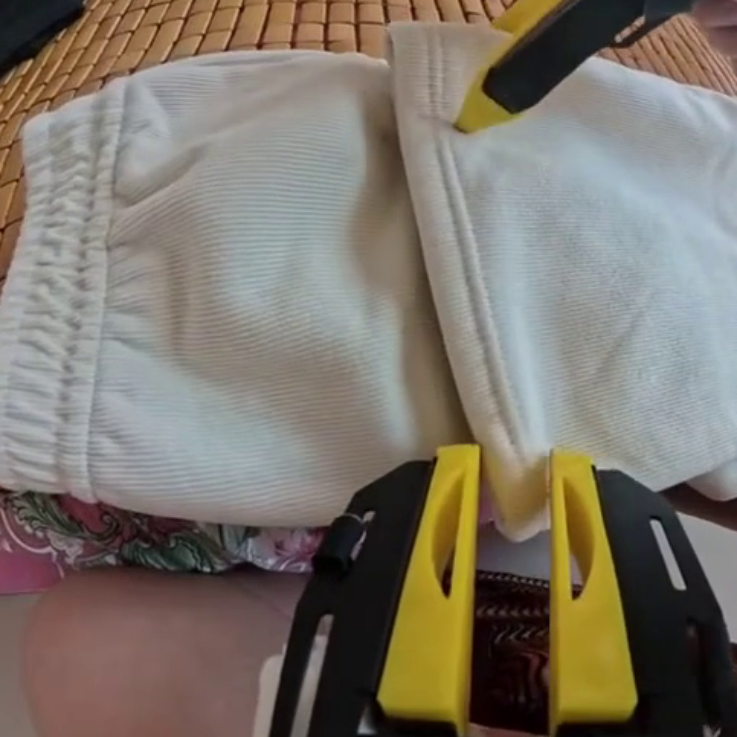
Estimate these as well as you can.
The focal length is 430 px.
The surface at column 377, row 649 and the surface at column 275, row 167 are 20.5 cm apart.
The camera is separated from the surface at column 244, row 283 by 19.4 cm.
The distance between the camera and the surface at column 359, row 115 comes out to 22.0 cm.
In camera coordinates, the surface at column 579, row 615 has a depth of 6.0 cm.
